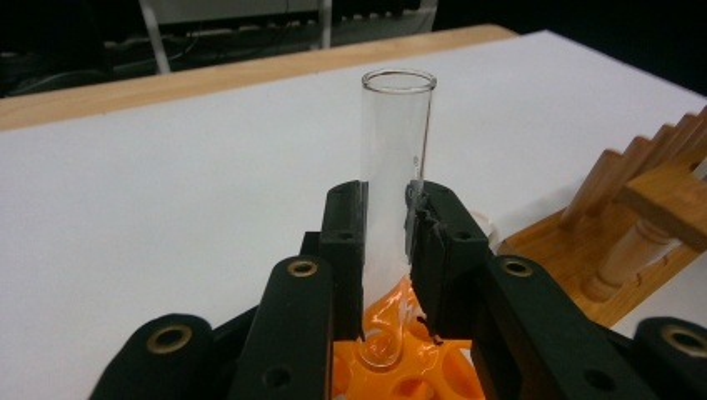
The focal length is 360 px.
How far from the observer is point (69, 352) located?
0.164 metres

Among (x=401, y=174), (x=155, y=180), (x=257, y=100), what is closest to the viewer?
(x=401, y=174)

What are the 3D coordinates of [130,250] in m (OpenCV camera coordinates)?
(-0.128, 0.029, 0.206)

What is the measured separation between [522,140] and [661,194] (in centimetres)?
19.0

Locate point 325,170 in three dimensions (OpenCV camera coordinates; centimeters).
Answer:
(-2.1, -2.3, 27.3)

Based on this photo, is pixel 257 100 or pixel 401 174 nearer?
pixel 401 174

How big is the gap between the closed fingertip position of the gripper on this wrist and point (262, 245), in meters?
0.123

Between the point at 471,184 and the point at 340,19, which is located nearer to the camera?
the point at 471,184

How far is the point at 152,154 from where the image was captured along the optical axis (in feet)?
0.884

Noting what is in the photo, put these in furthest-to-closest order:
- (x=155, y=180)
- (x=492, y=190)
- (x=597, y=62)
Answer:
(x=597, y=62) → (x=492, y=190) → (x=155, y=180)

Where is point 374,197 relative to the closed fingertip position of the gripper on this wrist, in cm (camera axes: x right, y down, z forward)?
(-0.5, -0.8, -3.8)

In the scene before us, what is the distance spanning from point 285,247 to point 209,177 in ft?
0.279

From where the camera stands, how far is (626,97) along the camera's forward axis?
1.359 ft

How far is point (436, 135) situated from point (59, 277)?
0.281 meters

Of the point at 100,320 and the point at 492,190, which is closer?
the point at 100,320

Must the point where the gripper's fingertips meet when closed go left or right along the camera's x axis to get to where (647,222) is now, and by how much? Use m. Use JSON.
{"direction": "right", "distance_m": 0.119}

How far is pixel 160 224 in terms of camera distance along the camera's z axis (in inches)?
8.74

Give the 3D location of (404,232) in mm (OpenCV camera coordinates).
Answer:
(11, 7, 81)

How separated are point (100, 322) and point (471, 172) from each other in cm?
25.7

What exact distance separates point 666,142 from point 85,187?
14.58 inches

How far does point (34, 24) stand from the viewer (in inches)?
53.31

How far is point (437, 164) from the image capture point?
290 mm

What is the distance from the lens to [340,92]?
1.187 ft

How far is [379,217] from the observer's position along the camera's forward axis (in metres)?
0.078

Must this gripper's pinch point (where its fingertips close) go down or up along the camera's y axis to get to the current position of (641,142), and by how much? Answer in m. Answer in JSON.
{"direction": "up", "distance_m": 0.041}

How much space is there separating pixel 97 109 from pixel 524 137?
397mm

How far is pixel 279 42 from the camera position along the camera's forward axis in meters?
1.974
